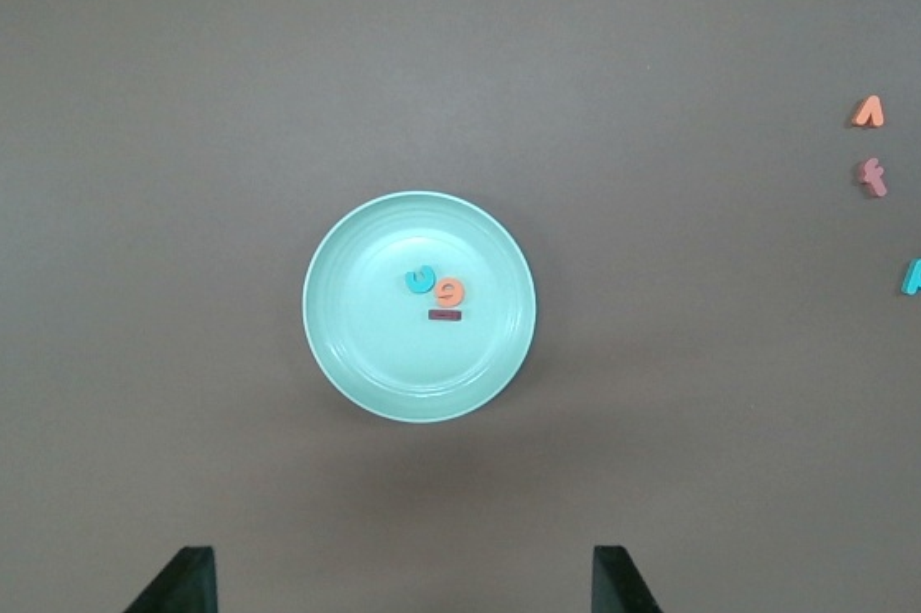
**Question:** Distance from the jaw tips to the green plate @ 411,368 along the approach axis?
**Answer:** 15.7 inches from the fingertips.

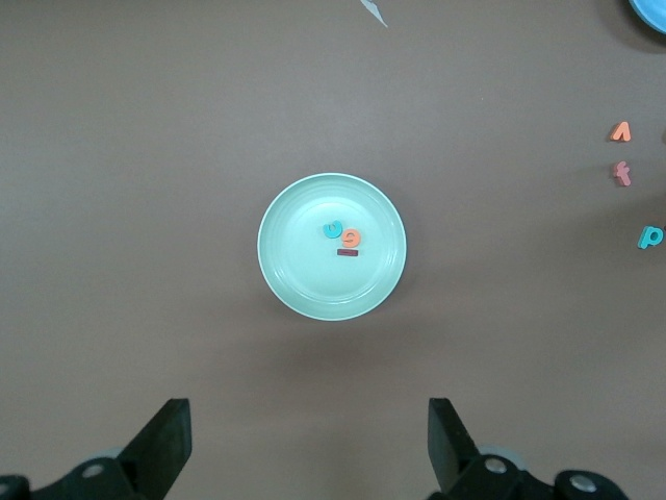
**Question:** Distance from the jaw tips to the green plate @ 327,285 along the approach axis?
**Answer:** 15.5 inches from the fingertips.

